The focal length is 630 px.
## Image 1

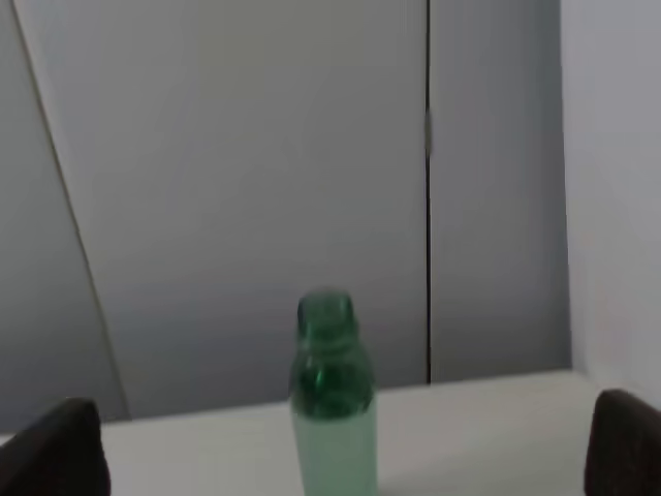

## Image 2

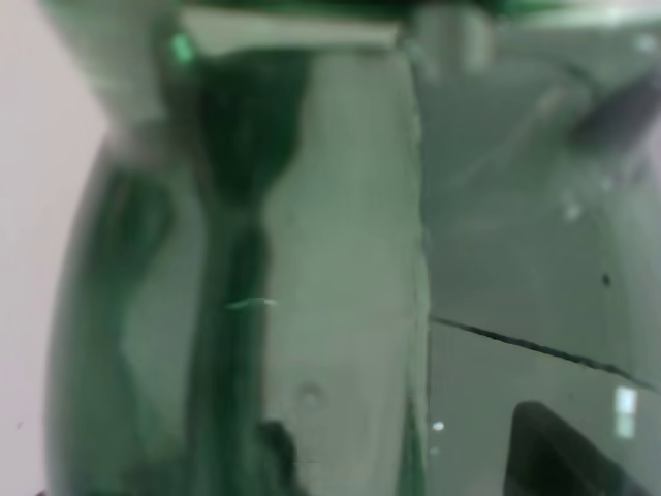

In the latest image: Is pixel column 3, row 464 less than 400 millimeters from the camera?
Yes

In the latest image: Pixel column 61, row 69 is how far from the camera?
About 190 millimeters

